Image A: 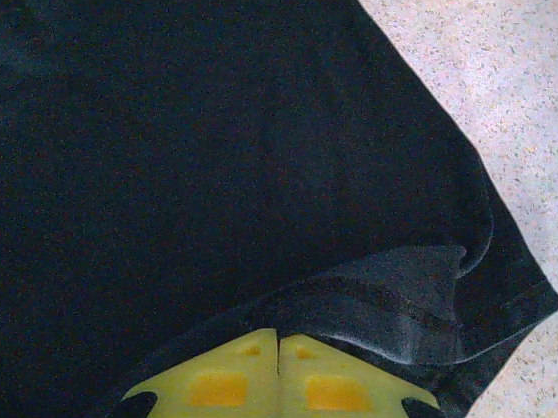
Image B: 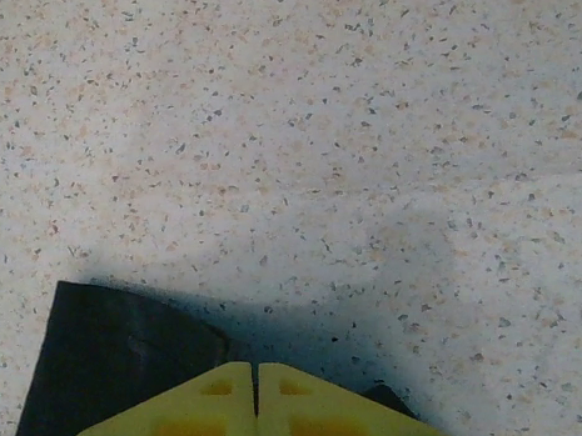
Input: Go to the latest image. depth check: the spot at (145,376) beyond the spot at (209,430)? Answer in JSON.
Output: {"estimate": true}
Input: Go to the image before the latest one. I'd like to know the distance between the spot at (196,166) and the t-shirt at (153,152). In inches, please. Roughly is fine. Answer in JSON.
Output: {"estimate_in": 1}
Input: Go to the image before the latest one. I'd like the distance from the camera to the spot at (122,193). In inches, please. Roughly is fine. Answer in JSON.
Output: {"estimate_in": 10}
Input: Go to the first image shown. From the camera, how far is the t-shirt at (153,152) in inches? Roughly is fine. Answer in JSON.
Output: {"estimate_in": 10}
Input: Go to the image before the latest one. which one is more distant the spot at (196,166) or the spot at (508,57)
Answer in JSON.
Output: {"estimate": "spot at (508,57)"}
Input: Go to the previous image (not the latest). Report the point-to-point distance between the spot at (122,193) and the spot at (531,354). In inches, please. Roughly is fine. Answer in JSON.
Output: {"estimate_in": 12}
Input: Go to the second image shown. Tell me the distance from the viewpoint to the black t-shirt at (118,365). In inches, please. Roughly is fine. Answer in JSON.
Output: {"estimate_in": 7}
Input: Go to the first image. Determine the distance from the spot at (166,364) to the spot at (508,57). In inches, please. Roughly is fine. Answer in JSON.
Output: {"estimate_in": 15}
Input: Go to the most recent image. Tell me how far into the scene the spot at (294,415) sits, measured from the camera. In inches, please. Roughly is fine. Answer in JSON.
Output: {"estimate_in": 3}
